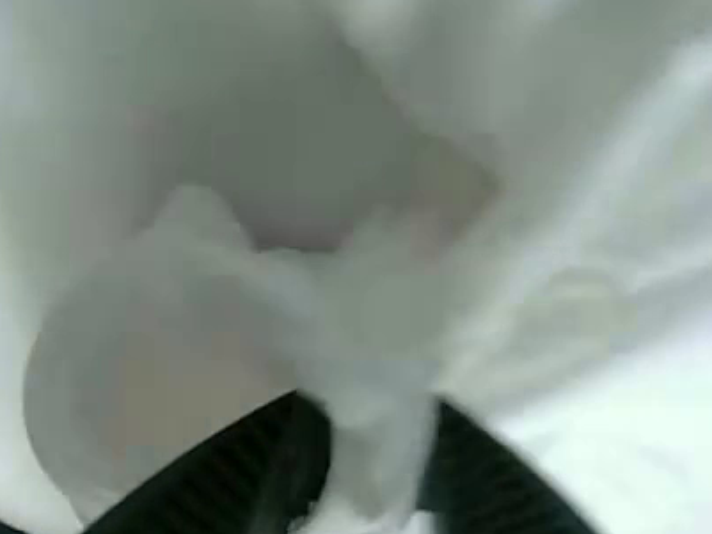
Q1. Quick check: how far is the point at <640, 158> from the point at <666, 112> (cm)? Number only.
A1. 0.9

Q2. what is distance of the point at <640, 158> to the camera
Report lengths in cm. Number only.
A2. 14.7

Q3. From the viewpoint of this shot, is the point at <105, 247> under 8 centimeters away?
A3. No

